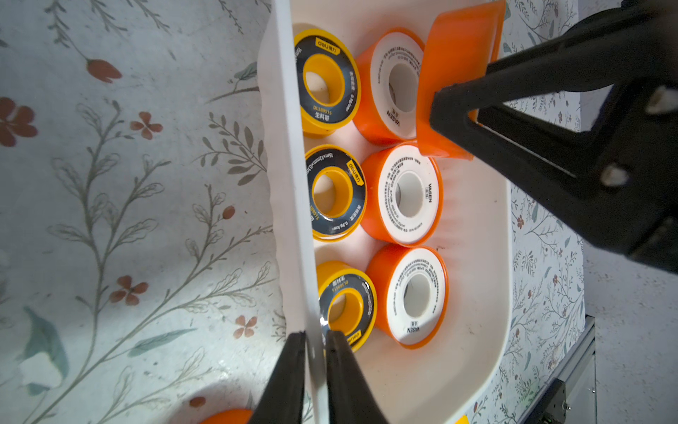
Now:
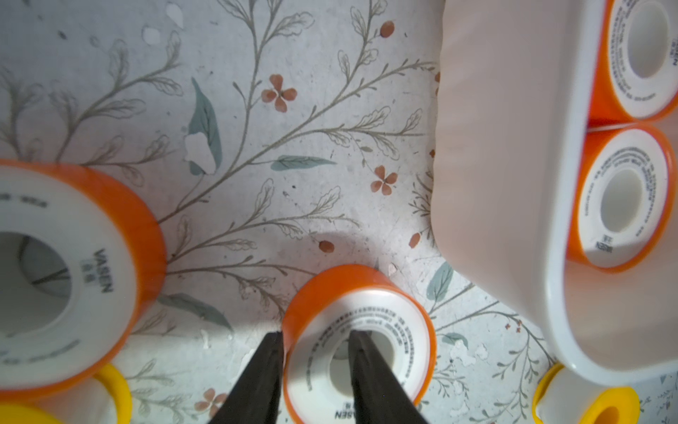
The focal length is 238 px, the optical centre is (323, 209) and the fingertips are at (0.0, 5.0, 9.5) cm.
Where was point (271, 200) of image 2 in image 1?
[131, 384]
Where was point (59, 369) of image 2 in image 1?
out of view
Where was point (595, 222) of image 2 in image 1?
[403, 316]
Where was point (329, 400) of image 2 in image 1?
out of view
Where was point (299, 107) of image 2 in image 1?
[152, 295]
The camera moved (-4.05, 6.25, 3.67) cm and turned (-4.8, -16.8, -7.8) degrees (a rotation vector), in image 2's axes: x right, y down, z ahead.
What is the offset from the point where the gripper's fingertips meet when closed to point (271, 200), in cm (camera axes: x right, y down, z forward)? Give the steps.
Match in image 1: (131, 384)
Lens distortion: small, but non-square pixels can throw off triangulation
Estimated depth ≈ 10.8 cm
Right of the camera = (x - centre x) * depth / focal length = (271 - 323) * 10.8 / 238 = -2.4 cm
Down from the camera = (y - centre y) * depth / focal length = (200 - 209) * 10.8 / 238 = -0.4 cm
From the fingertips = (right, down, depth) - fingertips = (-2.4, -0.4, 10.8) - (0.0, 5.0, 9.5) = (-2.4, -5.4, 1.3) cm
Between the fingers? no
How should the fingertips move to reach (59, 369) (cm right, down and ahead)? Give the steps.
Match in image 1: out of view, so can't triangulate
Estimated depth ≈ 7.7 cm
Right of the camera ≈ -8.6 cm
Down from the camera ≈ 4.9 cm
From the fingertips = (right, down, depth) - fingertips = (-8.6, 4.9, 7.7) - (0.0, 5.0, 9.5) = (-8.6, -0.1, -1.8) cm
Between the fingers? no
